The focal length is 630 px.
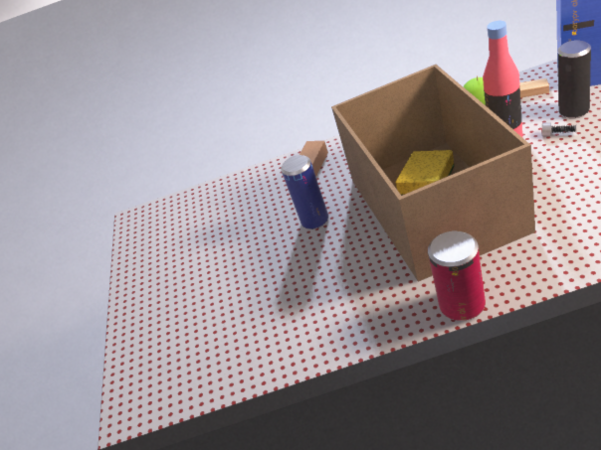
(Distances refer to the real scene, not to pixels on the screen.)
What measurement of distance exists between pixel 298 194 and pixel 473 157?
313mm

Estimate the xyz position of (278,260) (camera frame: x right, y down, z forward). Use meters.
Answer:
(-0.039, 0.063, 1.107)

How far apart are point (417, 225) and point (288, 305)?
9.93 inches

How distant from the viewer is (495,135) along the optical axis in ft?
3.20

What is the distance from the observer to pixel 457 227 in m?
0.94

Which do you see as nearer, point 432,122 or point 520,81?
point 432,122

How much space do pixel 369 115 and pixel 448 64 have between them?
1719mm

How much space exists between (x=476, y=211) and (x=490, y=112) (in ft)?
0.52

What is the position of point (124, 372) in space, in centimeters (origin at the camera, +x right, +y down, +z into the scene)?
(-28.1, 23.6, 101.3)

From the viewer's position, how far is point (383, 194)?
0.97 meters

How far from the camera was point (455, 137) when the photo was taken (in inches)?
45.48

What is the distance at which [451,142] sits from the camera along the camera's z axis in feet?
3.90

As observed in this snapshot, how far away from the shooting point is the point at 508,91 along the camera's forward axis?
108.0cm

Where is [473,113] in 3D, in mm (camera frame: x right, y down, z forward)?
(279, -180, 1026)

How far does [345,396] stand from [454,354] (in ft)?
0.34

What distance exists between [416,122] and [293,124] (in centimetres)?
155.6

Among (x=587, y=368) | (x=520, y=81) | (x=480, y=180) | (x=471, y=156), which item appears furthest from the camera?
(x=520, y=81)

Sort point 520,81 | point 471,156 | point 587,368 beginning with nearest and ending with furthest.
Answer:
point 587,368
point 471,156
point 520,81

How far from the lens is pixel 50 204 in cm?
275.8

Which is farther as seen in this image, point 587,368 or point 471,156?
point 471,156

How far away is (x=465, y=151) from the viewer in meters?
1.13

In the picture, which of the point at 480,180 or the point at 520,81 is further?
the point at 520,81

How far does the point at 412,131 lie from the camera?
117.8 centimetres
